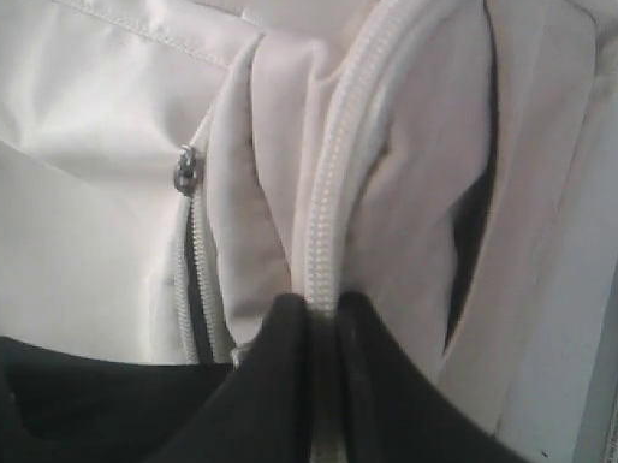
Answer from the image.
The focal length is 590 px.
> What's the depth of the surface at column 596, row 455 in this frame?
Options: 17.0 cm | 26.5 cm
26.5 cm
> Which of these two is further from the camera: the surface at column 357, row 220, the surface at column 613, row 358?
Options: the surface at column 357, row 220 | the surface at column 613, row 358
the surface at column 613, row 358
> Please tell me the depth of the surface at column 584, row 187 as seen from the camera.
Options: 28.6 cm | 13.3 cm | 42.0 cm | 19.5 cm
28.6 cm
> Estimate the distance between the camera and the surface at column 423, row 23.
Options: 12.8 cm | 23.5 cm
12.8 cm
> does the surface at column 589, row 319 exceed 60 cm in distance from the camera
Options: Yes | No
No
